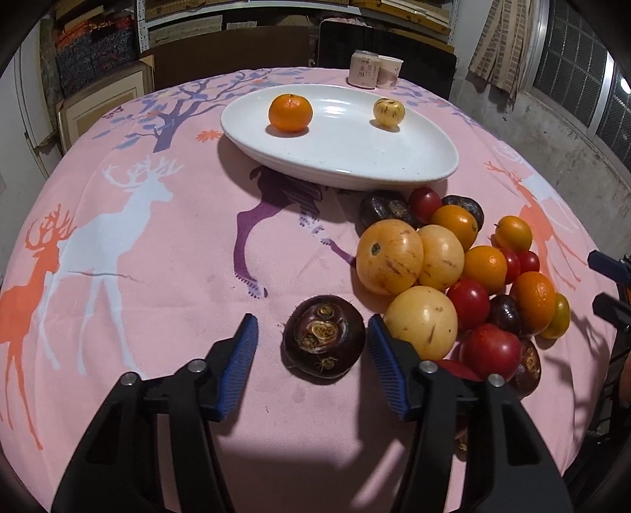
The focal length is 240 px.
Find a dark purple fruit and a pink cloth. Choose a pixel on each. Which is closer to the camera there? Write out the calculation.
Dark purple fruit: at (325, 332), depth ≈ 10.4 cm
Pink cloth: at (176, 246), depth ≈ 14.8 cm
Compare the depths: 10.4 < 14.8
Answer: dark purple fruit
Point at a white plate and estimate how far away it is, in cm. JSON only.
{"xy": [342, 150], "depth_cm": 22.5}
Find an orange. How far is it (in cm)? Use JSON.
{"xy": [290, 113], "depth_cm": 21.1}
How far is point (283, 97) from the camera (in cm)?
21.0
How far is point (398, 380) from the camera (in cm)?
7.2
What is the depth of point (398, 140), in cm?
25.8
